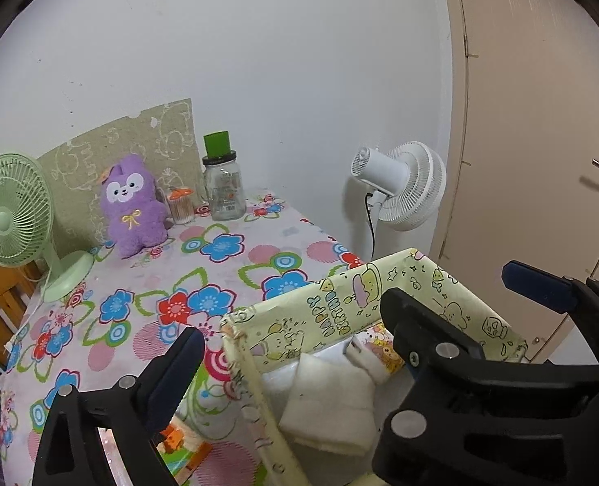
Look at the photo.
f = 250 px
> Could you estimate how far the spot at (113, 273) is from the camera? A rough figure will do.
40 centimeters
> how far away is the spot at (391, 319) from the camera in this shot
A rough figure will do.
9 centimeters
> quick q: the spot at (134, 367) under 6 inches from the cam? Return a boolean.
False
